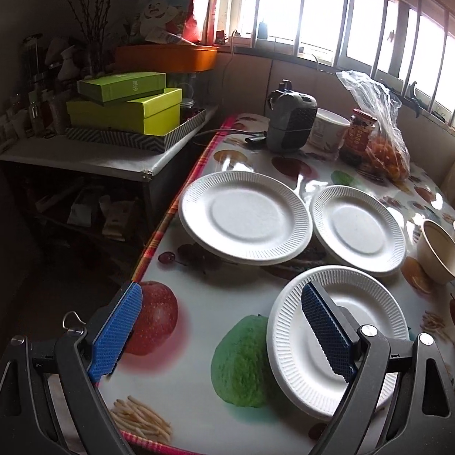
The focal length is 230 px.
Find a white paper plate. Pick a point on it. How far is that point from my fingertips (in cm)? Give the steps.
Where the fingertips would meet: at (219, 281), depth ≈ 13.1 cm
White paper plate: at (244, 216), depth ≈ 29.8 cm
Forward = object depth - fingertip depth = 29.8 - 13.1 = 16.7 cm
Right of the fingertips ≈ 3.3 cm
Down from the fingertips ≈ -4.2 cm
Straight-line distance = √(forward² + right² + down²) = √(16.7² + 3.3² + (-4.2)²) = 17.5 cm
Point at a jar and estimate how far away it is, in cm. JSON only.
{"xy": [351, 153], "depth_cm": 46.4}
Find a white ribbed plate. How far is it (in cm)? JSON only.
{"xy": [357, 230], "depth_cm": 29.7}
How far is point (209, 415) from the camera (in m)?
0.14
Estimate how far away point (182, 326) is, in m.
0.19
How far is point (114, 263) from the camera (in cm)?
86.4
